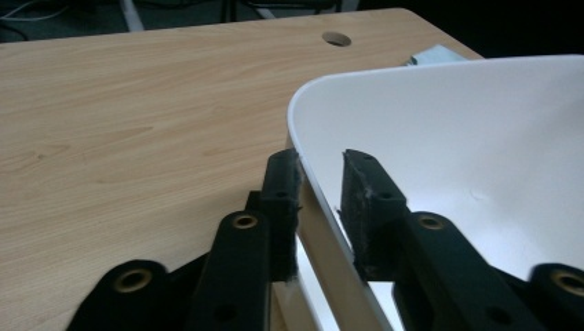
<question>How much distance separates the camera from point (98, 19)?</question>
<answer>152.6 cm.</answer>
<question>Please tell me the depth of point (356, 104) as seen from the camera.</question>
<answer>18.3 cm.</answer>
<question>Point (124, 65) and point (356, 104): distance?</question>
<answer>31.1 cm.</answer>
<question>Measure how far point (294, 68) and point (167, 174) are from each other.</question>
<answer>23.5 cm.</answer>
<question>Compared with point (167, 174), is point (294, 68) farther from the camera? True or false?</question>
<answer>True.</answer>
<question>I'd like the distance from the camera to point (278, 258).</question>
<answer>8.0 cm.</answer>
<question>Point (343, 272) and point (124, 65): which one is nearer to the camera?</question>
<answer>Point (343, 272).</answer>
